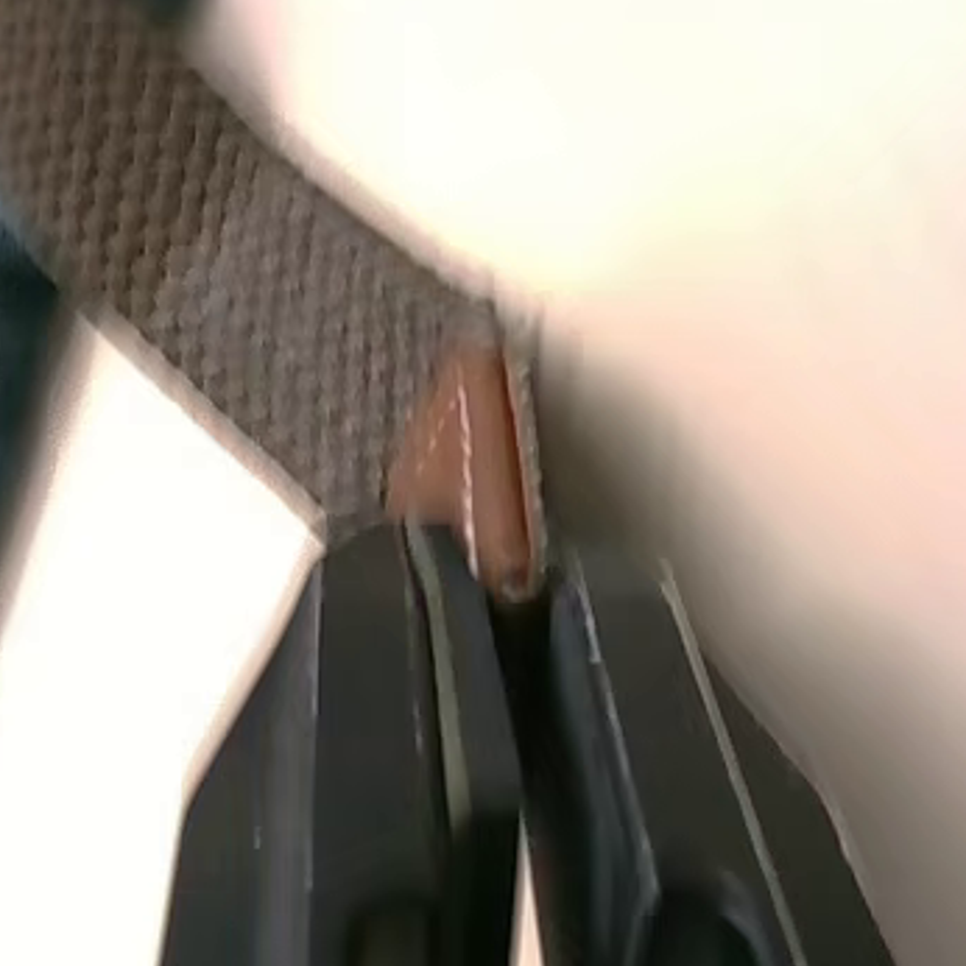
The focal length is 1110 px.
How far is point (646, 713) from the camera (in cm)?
6.6
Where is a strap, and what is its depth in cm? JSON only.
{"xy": [378, 386], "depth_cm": 11.1}
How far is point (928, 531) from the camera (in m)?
0.079
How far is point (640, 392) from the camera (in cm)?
9.4
